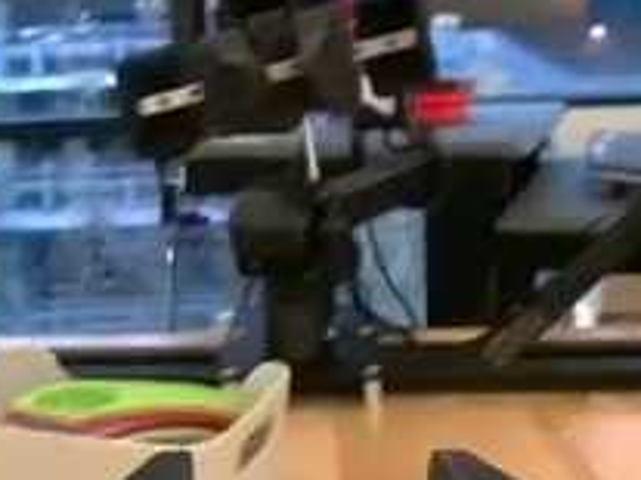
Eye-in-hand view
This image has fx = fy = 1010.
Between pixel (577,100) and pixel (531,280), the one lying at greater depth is pixel (577,100).
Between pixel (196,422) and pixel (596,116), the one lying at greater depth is pixel (596,116).
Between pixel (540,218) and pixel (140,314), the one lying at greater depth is pixel (140,314).
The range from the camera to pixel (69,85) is 3.45 m.
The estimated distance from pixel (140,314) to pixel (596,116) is 1.71 m.
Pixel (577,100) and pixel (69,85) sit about 1.74 m from each other.
